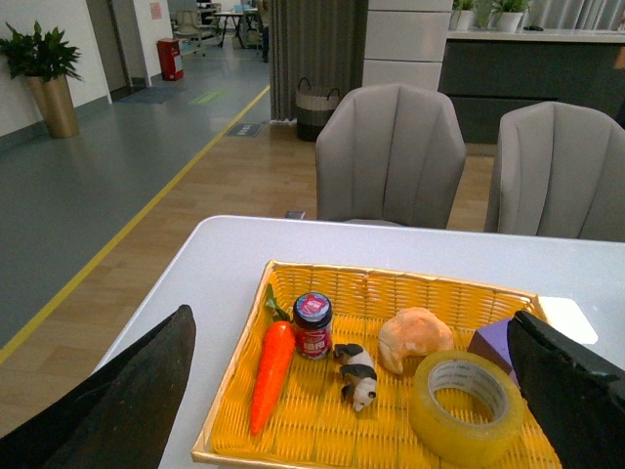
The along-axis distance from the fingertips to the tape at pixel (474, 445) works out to one hundred forty-one millimetres.
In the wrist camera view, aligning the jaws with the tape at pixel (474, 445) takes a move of one hundred forty-five millimetres to the right and two hundred eighty-one millimetres down.
